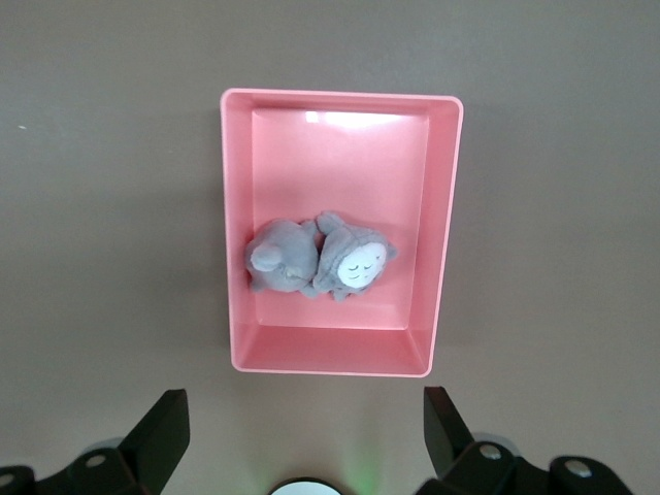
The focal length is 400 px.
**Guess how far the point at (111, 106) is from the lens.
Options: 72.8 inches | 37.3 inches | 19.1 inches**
19.1 inches

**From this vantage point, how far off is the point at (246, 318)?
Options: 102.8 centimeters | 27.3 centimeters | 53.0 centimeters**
53.0 centimeters

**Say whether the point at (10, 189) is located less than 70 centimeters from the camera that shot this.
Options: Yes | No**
Yes

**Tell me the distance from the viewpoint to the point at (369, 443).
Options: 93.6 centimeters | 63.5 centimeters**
63.5 centimeters

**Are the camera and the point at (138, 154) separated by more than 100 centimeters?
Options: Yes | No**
No

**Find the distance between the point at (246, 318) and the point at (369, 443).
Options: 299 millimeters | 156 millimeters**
299 millimeters

